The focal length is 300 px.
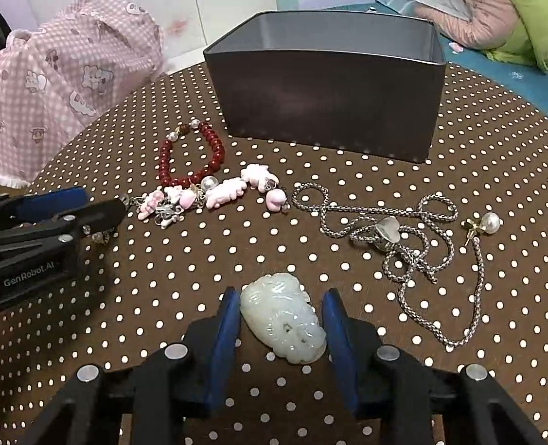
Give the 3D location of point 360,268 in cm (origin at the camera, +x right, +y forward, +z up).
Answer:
(4.1, 13.7, -2.2)

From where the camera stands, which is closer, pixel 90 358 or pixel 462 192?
pixel 90 358

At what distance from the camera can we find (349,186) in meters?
0.17

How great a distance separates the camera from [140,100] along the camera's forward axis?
0.29 metres

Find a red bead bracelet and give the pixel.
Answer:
[188, 158]

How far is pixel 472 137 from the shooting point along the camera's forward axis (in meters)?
0.18

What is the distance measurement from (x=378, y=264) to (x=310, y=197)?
55 millimetres

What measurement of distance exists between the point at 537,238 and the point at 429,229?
73 millimetres

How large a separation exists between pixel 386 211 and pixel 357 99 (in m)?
0.06

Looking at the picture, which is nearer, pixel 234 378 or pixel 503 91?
pixel 234 378

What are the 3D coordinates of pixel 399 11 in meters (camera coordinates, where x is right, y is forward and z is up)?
(0.621, 1.129, 1.057)

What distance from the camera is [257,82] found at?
16.8 centimetres

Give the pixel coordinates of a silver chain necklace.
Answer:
[387, 230]

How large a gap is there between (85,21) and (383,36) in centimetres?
98.3

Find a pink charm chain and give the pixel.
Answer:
[212,196]

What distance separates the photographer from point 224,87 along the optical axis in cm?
18.0

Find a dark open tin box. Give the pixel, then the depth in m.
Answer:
(329, 99), 0.161 m

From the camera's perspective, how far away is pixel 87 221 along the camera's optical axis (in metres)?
0.14

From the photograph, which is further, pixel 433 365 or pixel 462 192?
pixel 462 192

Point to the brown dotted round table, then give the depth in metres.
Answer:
(523, 342), 0.095 metres

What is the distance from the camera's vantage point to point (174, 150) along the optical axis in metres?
0.22

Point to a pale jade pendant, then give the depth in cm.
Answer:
[283,322], 11.7 cm

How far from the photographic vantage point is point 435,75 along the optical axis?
121mm
